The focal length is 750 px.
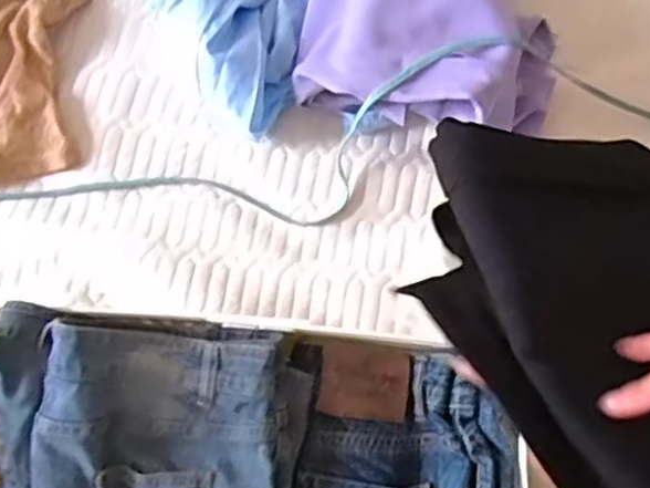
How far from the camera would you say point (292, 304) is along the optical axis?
0.748 metres

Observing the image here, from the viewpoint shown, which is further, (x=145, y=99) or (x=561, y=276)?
(x=145, y=99)

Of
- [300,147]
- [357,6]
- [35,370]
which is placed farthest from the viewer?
[300,147]

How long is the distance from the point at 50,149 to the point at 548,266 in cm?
55.4

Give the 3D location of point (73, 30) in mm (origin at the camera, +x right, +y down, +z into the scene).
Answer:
(-274, -233, 839)

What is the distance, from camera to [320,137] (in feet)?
2.579

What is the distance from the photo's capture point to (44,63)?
31.23 inches

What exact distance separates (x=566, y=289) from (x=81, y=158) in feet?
1.806

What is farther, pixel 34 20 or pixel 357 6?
pixel 34 20

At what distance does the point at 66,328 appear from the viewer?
56.9 centimetres

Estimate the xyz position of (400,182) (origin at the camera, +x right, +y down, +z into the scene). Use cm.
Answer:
(7.9, -6.3, 77.1)

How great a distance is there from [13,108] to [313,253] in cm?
33.3

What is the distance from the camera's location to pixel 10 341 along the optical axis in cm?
57.7

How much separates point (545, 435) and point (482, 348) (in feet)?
0.183

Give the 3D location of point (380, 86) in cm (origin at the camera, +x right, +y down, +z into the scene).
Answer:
(5.2, -14.4, 69.2)

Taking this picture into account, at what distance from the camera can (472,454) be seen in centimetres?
58.2

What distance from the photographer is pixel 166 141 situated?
2.562ft

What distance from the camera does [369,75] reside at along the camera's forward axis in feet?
2.261

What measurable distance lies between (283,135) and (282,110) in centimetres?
2.6

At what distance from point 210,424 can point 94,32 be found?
0.469m

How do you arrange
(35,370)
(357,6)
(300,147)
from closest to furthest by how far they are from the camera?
(35,370) < (357,6) < (300,147)

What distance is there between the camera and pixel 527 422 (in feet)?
1.152
